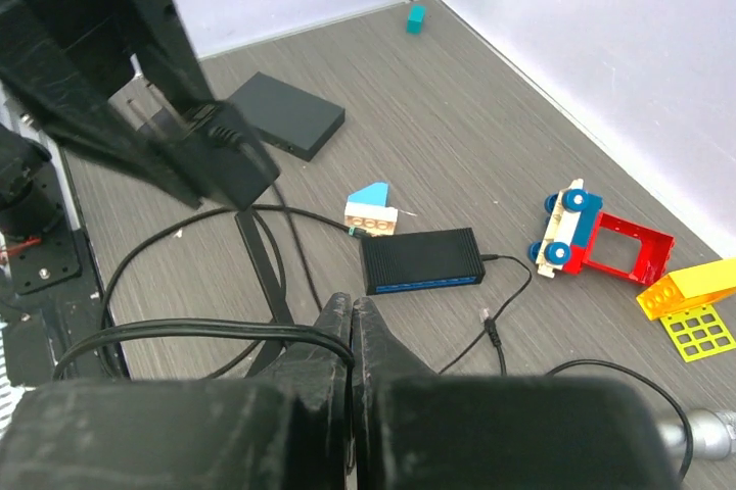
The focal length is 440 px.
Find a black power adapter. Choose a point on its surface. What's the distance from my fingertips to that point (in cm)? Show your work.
Where the fingertips would meet: at (351, 304), depth ≈ 14.9 cm
Black power adapter: at (427, 259), depth ≈ 51.9 cm
Ahead = object depth − fingertip depth = 51.9 − 14.9 = 37.0 cm
Right of the fingertips ≈ 8.2 cm
Down from the fingertips ≈ -0.7 cm
Total distance = √(ahead² + right² + down²) = √(37.0² + 8.2² + (-0.7)²) = 37.9 cm
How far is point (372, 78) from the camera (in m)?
0.72
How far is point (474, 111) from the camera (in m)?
0.69
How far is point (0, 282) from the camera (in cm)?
49.7
